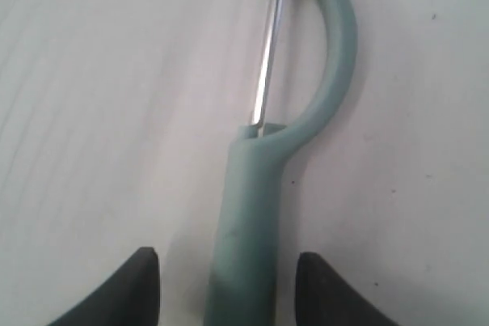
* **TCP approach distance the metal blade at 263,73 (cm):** 3.1
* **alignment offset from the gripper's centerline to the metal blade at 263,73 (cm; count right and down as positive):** (1.2, -5.9)
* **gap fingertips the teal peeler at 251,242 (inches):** 0.6
